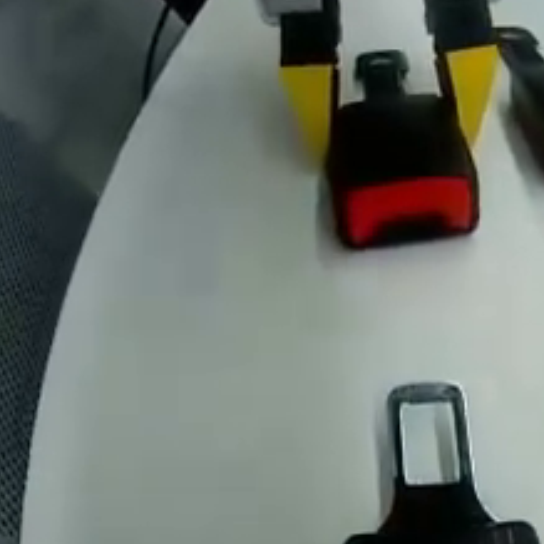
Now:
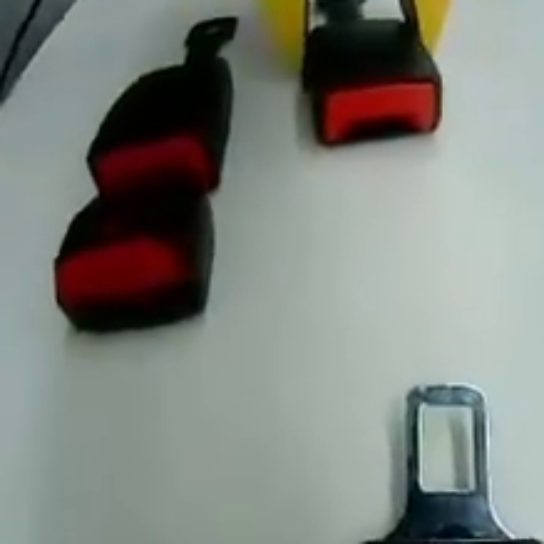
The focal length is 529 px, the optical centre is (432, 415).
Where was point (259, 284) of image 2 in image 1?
[537, 319]
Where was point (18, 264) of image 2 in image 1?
[216, 288]
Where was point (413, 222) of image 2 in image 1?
out of view
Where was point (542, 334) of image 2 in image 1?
out of view
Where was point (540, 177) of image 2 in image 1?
out of view
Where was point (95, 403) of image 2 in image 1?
[373, 443]
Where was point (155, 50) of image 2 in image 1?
hidden
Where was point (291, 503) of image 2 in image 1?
out of view
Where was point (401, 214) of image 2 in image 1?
out of view
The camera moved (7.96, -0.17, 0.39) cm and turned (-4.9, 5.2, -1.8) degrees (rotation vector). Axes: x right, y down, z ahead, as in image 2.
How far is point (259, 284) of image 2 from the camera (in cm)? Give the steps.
Match in image 1: (537, 319)
Lens distortion: too large to triangulate
Depth by eye ≈ 17.0 cm
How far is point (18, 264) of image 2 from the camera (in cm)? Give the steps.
Match in image 1: (216, 288)
Lens distortion: too large to triangulate
Depth by eye ≈ 16.6 cm
